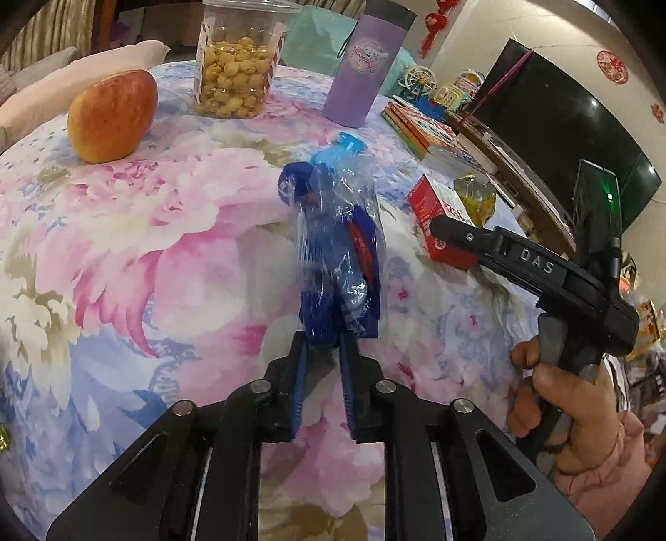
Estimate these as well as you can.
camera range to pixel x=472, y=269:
0.20 meters.
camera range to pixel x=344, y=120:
0.30 meters.
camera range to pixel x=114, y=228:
0.12 meters.
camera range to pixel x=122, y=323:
0.10 meters.
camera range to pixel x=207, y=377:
0.10 meters.
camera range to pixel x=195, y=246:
0.13 meters.
